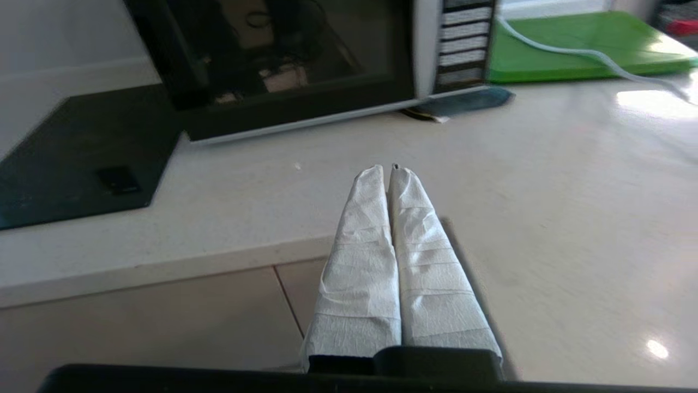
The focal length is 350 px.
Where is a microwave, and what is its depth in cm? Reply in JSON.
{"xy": [272, 66], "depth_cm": 48.6}
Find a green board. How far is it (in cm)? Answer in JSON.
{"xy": [614, 33], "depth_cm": 70.3}
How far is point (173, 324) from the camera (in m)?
0.482
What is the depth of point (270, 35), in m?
0.461
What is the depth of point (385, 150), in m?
0.529
